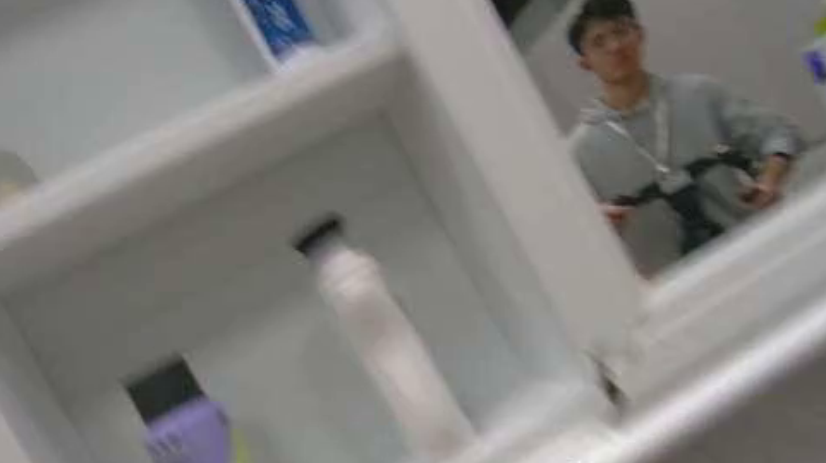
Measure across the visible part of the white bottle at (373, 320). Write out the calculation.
Real span: about 14.3 cm
Edge pixels: (318, 225), (451, 454)
Span in pixels = sqrt((451 - 318)^2 + (454 - 225)^2) = 265 px
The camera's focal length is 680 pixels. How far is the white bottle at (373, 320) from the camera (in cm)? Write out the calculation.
Depth = focal length * real span / span in pixels = 680 * 14.3 / 265 = 36.7 cm
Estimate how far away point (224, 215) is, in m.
0.438
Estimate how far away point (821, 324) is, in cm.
38.0
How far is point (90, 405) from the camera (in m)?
0.418
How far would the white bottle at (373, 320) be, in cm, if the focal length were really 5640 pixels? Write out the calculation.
Depth = focal length * real span / span in pixels = 5640 * 14.3 / 265 = 304.3 cm
